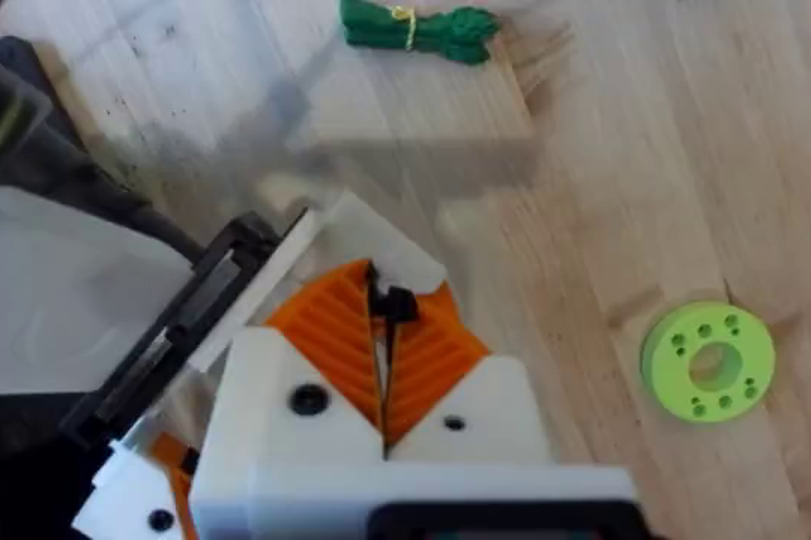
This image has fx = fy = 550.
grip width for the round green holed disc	9 centimetres
